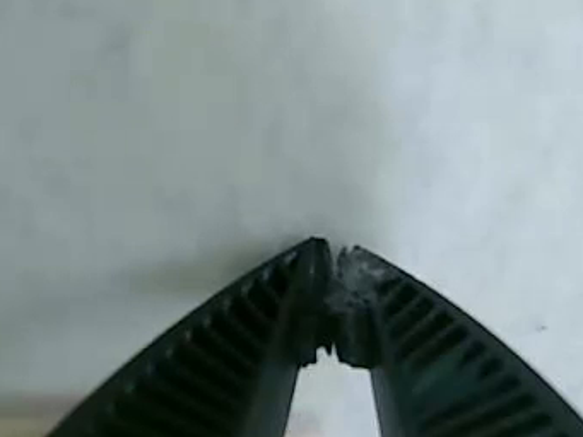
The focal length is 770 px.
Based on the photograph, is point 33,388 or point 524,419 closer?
point 524,419

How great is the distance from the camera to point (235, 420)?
0.313 ft

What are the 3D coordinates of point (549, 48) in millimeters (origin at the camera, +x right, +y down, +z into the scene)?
(50, -33, 145)

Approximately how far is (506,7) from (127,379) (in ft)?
0.312

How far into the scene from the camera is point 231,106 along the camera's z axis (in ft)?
0.473

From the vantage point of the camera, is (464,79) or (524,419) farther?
(464,79)

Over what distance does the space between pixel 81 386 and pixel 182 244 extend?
36 mm

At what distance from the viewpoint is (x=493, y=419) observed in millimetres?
90

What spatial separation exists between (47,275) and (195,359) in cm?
5.8

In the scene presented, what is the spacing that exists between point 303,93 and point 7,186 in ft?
0.182

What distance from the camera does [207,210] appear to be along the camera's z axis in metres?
0.150

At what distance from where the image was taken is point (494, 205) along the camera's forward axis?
0.156m

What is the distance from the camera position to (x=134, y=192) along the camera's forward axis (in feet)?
0.485

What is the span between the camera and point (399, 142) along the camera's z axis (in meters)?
0.149

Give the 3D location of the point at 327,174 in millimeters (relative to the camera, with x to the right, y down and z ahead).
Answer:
(7, -8, 150)

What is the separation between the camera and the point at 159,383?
0.101 m

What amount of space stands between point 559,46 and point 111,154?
0.088m

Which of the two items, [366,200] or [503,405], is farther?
[366,200]

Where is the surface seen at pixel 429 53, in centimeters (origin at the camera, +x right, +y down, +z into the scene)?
(2.6, -3.1, 14.4)

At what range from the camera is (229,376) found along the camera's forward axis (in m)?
0.102

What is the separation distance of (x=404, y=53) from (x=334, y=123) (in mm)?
19
